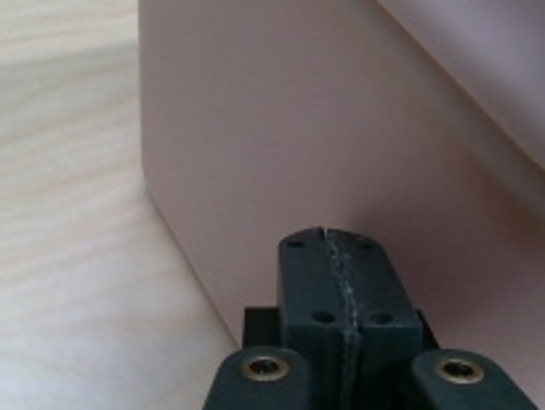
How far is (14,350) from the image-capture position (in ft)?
0.549

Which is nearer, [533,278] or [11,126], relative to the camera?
[533,278]

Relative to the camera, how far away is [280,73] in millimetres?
102

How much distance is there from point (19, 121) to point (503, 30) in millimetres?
204

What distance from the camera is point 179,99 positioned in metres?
0.165

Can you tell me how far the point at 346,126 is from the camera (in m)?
0.093

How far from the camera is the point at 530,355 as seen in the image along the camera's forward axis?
0.085m

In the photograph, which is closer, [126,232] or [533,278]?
[533,278]

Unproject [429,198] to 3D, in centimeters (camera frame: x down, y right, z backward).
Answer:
(-0.1, 2.3, -8.5)

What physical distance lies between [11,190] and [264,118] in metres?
0.128

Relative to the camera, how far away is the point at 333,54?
0.090 meters

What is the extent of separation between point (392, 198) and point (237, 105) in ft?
0.161

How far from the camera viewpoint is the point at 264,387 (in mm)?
68

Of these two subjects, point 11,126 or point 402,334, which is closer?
point 402,334

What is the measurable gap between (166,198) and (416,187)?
0.412 ft

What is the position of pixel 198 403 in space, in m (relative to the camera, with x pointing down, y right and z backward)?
(0.059, -0.022, -0.166)

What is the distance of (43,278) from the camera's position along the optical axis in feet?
0.606

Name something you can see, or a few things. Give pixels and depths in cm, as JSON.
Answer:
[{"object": "pink box", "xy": [408, 131], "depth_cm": 8.3}]
